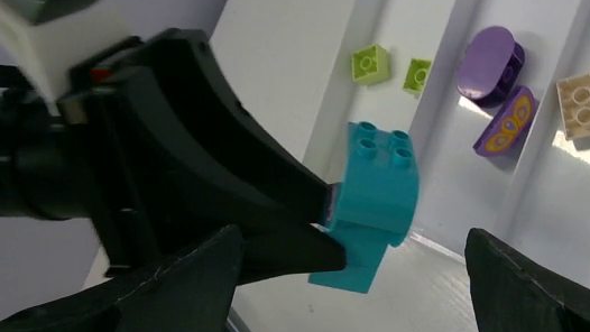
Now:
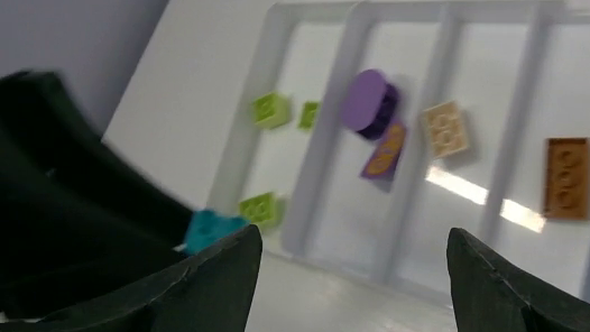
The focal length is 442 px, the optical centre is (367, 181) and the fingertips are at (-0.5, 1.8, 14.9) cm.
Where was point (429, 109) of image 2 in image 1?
[566, 79]
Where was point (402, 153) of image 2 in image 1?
[527, 129]
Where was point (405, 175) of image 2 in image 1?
[529, 155]
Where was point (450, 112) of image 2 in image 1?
out of view
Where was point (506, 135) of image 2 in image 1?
out of view
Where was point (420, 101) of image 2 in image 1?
[554, 68]
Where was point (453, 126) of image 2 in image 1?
out of view
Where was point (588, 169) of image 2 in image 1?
out of view
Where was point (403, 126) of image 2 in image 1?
[531, 97]
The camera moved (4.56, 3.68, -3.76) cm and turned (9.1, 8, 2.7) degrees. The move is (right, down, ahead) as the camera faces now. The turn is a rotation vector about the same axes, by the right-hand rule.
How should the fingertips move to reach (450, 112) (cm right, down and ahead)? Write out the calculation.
Same point in image 1: out of view, so can't triangulate
Depth by eye ≈ 38.6 cm
Right of the camera = (x − centre x) × depth ÷ focal length = (450 − 367) × 38.6 ÷ 442 = 7.2 cm
Down from the camera = (y − centre y) × depth ÷ focal length = (112 − 181) × 38.6 ÷ 442 = -6.0 cm
Offset = (right, down, depth) − fingertips = (7.2, -6.0, 38.6) − (-0.5, 1.8, 14.9) = (7.7, -7.8, 23.7) cm
If I closed now, would that point be between the fingertips? no
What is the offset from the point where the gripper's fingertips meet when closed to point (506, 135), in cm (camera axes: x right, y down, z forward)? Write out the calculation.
Same point in image 1: out of view, so can't triangulate
Depth by eye ≈ 36.6 cm
Right of the camera = (x − centre x) × depth ÷ focal length = (506 − 367) × 36.6 ÷ 442 = 11.5 cm
Down from the camera = (y − centre y) × depth ÷ focal length = (135 − 181) × 36.6 ÷ 442 = -3.8 cm
Offset = (right, down, depth) − fingertips = (11.5, -3.8, 36.6) − (-0.5, 1.8, 14.9) = (12.0, -5.6, 21.7) cm
If I closed now, would that point be between the fingertips? no
